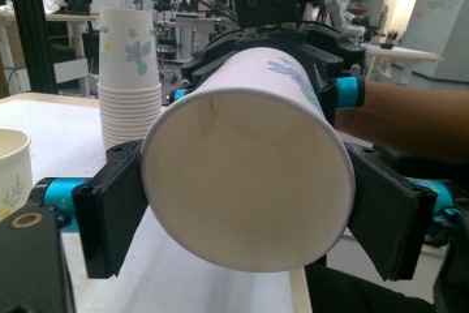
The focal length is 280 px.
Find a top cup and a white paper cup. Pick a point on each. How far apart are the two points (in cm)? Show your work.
Top cup: at (128, 72), depth ≈ 29.8 cm
White paper cup: at (246, 172), depth ≈ 12.5 cm
Gap in the image plane ≈ 14.2 cm
Depth gap = 29.8 - 12.5 = 17.3 cm
Total distance = sqrt(gap in the image plane^2 + depth gap^2) = sqrt(14.2^2 + 17.3^2) = 22.4 cm
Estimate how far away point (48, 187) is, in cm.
8.1
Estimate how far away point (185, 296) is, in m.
0.19
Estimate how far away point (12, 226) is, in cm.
6.2
